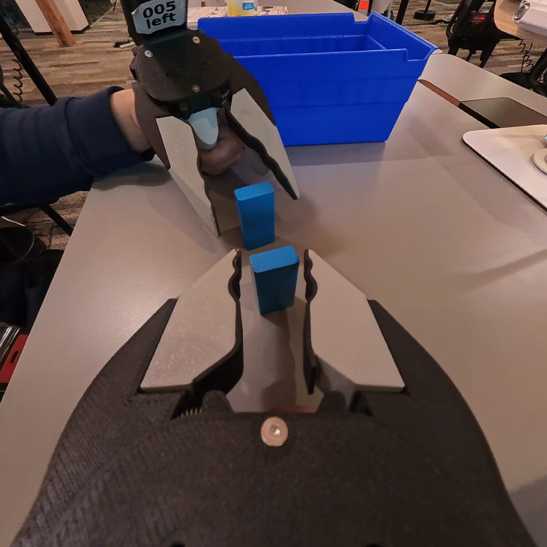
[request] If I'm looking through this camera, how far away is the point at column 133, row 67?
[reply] about 7.2 inches
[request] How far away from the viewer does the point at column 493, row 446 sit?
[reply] about 5.4 inches
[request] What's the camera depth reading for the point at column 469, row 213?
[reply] about 9.8 inches
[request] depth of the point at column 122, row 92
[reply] about 10.1 inches
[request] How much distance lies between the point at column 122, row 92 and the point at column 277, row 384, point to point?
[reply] about 13.4 inches
